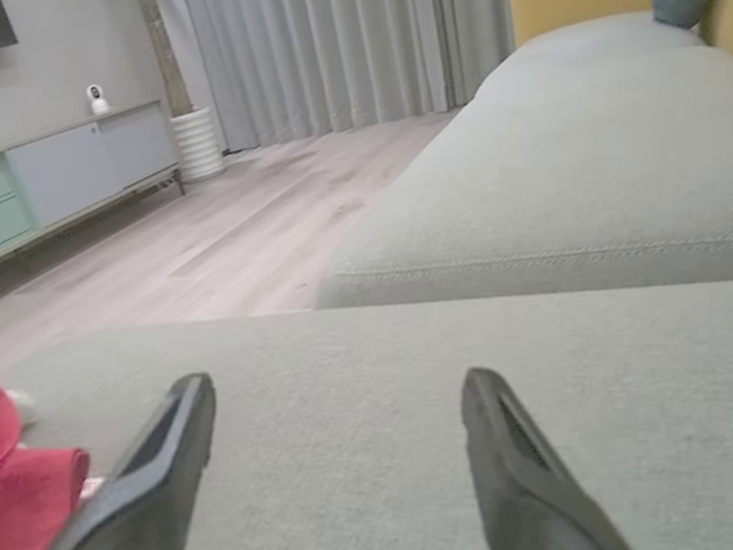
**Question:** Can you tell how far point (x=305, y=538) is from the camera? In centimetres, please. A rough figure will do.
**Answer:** 24 centimetres

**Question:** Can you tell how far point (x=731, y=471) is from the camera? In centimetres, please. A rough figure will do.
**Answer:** 22 centimetres

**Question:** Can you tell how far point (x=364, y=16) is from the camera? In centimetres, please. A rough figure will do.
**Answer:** 373 centimetres

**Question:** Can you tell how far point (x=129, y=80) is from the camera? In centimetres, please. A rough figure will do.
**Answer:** 347 centimetres

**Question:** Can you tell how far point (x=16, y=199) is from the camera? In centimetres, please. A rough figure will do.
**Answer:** 233 centimetres

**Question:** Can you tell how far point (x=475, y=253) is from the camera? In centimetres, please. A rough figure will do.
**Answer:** 61 centimetres

